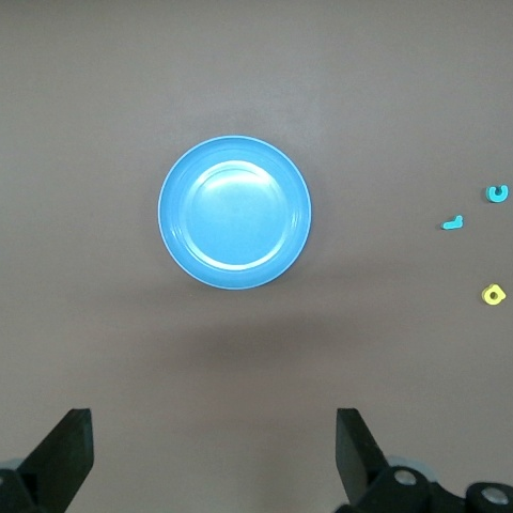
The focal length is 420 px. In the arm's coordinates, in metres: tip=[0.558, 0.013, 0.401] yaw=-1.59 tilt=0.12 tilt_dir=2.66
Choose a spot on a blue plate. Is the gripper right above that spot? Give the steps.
Blue plate: at (234, 208)
Going straight down, the gripper lands at: (249, 250)
Error right in the image ≈ -0.019 m
Error up in the image ≈ 0.055 m
Image right, in the arm's axes = (cos(yaw), sin(yaw)) = (cos(-1.59), sin(-1.59)) = (-0.019, -1.000)
Image up, in the arm's axes = (-sin(yaw), cos(yaw)) = (1.000, -0.019)
Move = error right × image right + error up × image up = -0.019 × (-0.019, -1.000) + 0.055 × (1.000, -0.019) = (0.055, 0.018) m
New position = tip + move = (0.558, 0.013) + (0.055, 0.018) = (0.613, 0.031) m
Length of the move = √(0.055² + 0.018²) = 0.058 m
Lined up (within 0.02 m)? 0.058 ≥ 0.02, so no
